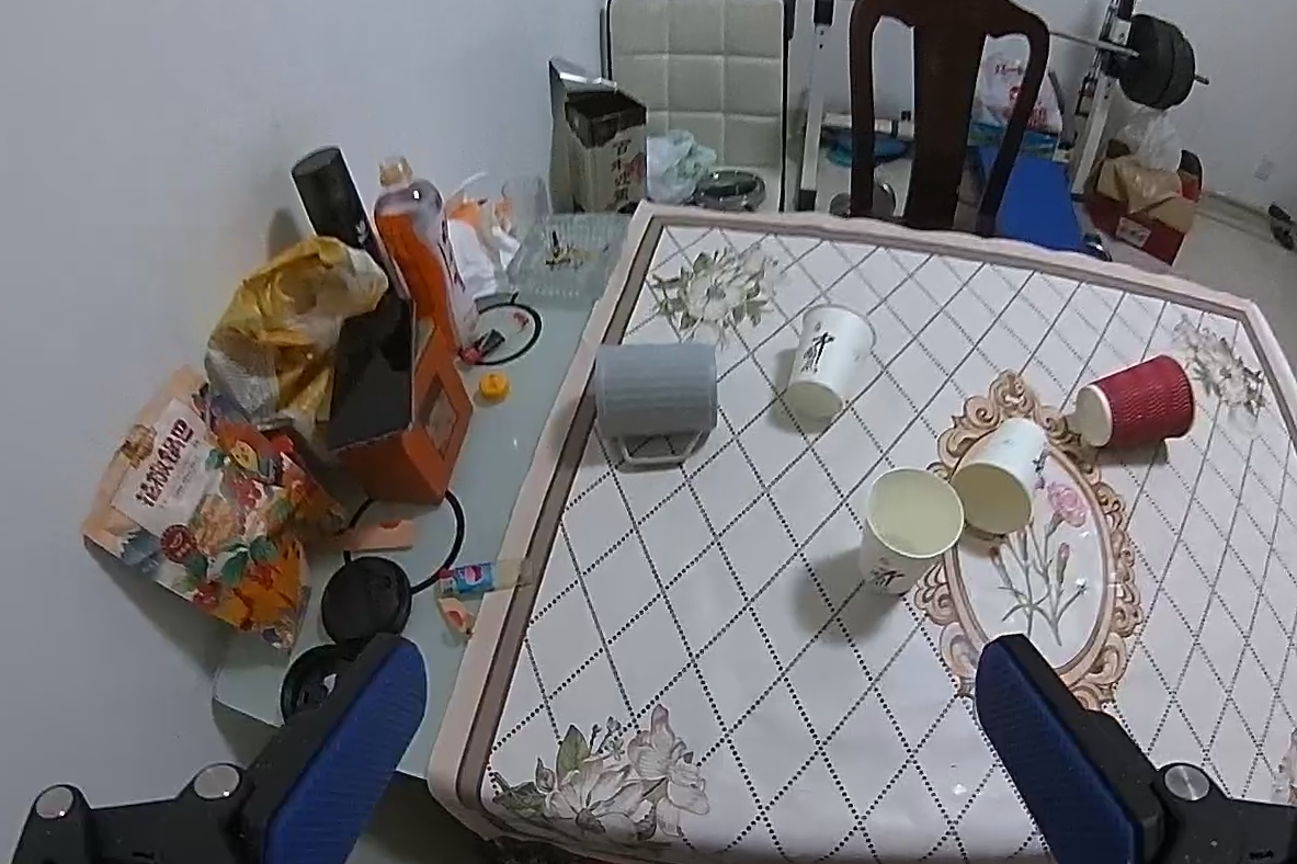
* **distance from the red ribbed cup near (1137,400) to the grey mug near (657,391):** 45 centimetres
* **the grey mug_width:** 10 centimetres
* **estimated depth of the red ribbed cup:** 54 centimetres
